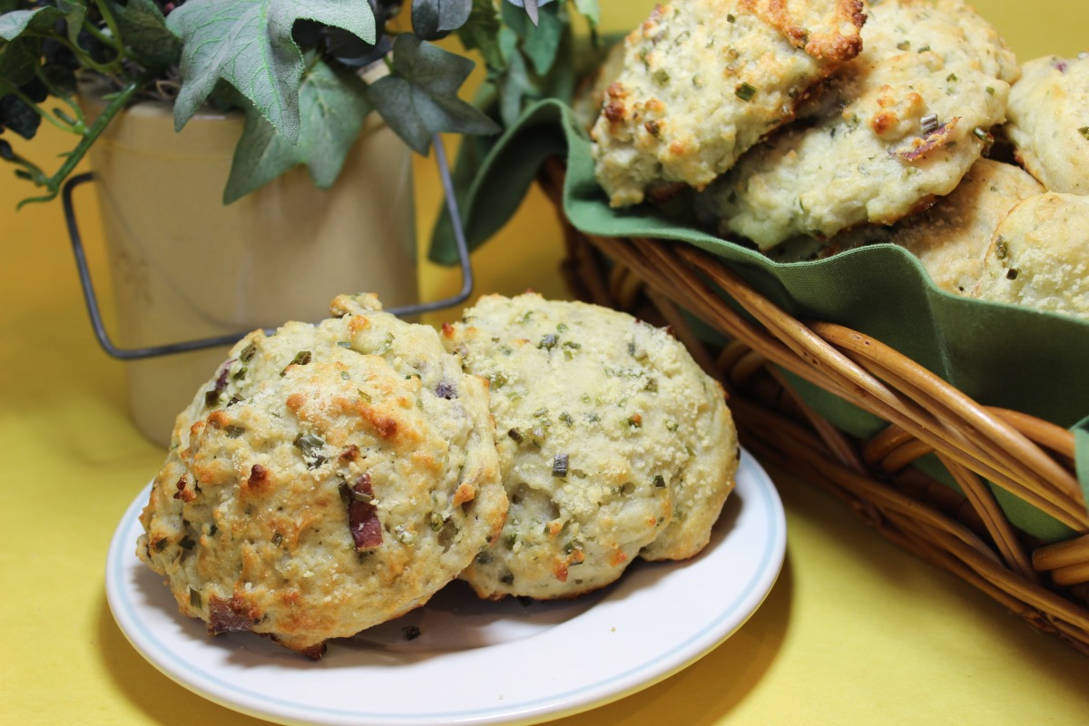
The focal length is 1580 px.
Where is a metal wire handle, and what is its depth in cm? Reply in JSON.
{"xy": [238, 337], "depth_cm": 52.1}
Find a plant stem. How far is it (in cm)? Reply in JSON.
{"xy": [91, 137], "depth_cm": 49.1}
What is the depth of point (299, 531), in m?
0.41
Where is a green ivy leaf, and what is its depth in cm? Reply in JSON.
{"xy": [316, 134], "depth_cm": 50.1}
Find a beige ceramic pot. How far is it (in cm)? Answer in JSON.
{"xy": [235, 244], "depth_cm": 51.4}
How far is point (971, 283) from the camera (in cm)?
44.0
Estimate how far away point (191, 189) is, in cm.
50.6
